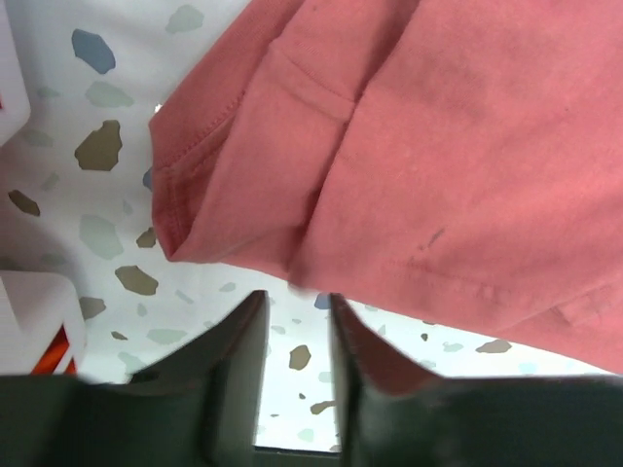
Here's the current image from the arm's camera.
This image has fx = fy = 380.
(1) Which sits in front relative to the camera, the spot at pixel column 140, row 299 or the spot at pixel column 46, row 45? Use a full sentence.
Solution: Between the spot at pixel column 140, row 299 and the spot at pixel column 46, row 45, the one more in the foreground is the spot at pixel column 46, row 45.
(2) Which sits in front relative to the camera, the spot at pixel column 169, row 48 or the spot at pixel column 91, row 231? Use a full sentence.
Solution: Between the spot at pixel column 169, row 48 and the spot at pixel column 91, row 231, the one more in the foreground is the spot at pixel column 169, row 48.
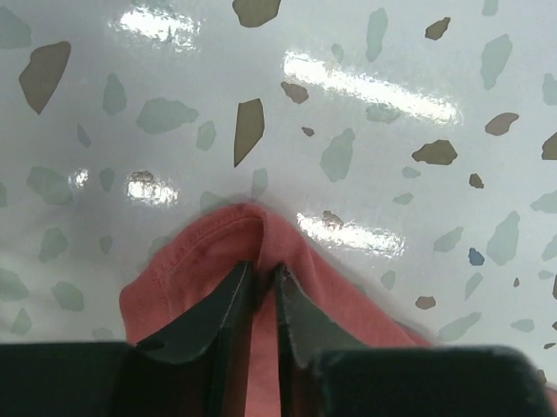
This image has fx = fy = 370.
(3) Which sits in front relative to the camera, the spot at pixel column 182, row 151 or the spot at pixel column 492, row 272? Use a full sentence.
Solution: Between the spot at pixel column 182, row 151 and the spot at pixel column 492, row 272, the one more in the foreground is the spot at pixel column 182, row 151.
(4) Which sits in front relative to the camera, the spot at pixel column 169, row 342 or the spot at pixel column 166, row 162? Use a full sentence.
Solution: Between the spot at pixel column 169, row 342 and the spot at pixel column 166, row 162, the one more in the foreground is the spot at pixel column 169, row 342.
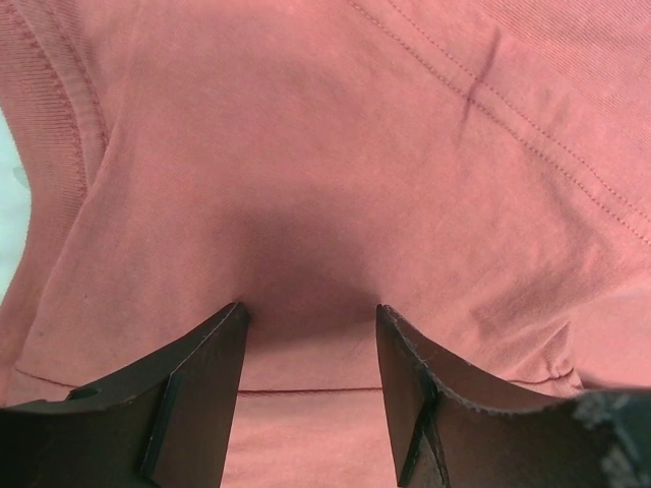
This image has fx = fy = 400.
(5) Which sits in front relative to the camera, the spot at pixel column 600, row 282 or the spot at pixel column 109, row 380? Use a full sentence.
Solution: Between the spot at pixel column 600, row 282 and the spot at pixel column 109, row 380, the one more in the foreground is the spot at pixel column 109, row 380.
(6) Which sits in front relative to the camera, the spot at pixel column 340, row 413 or the spot at pixel column 139, row 183? Use a full sentence.
Solution: Between the spot at pixel column 340, row 413 and the spot at pixel column 139, row 183, the one more in the foreground is the spot at pixel column 139, row 183.
